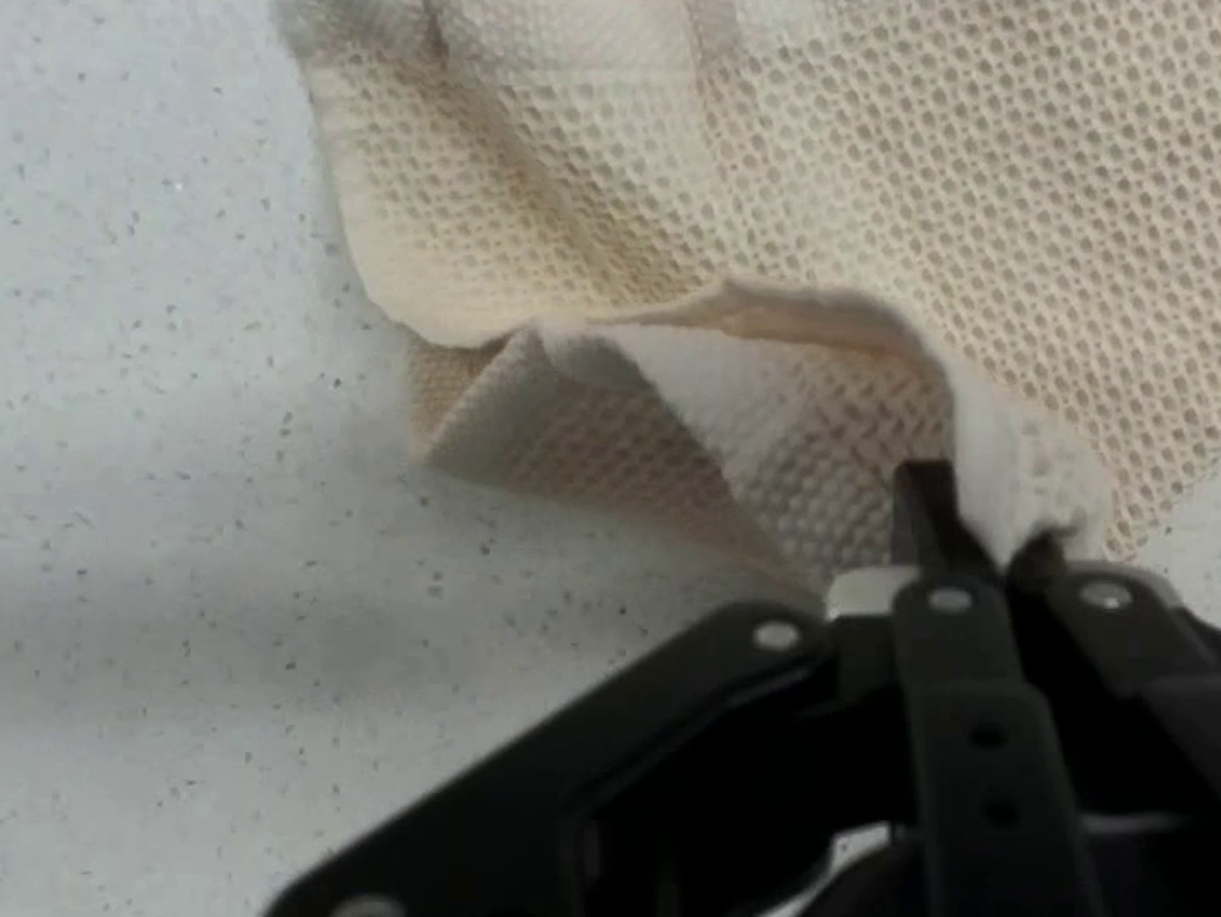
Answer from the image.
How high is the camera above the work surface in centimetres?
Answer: It's 31.1 cm up.
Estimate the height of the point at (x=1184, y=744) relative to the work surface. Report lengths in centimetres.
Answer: Its height is 22.5 cm.
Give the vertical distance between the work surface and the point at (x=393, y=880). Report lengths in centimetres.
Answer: It's 23.8 cm up.
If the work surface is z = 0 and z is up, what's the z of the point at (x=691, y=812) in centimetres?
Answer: Its height is 21.8 cm.
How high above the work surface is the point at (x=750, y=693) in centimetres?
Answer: It's 21.2 cm up.
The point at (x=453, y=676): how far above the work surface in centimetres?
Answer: It's 0.0 cm up.
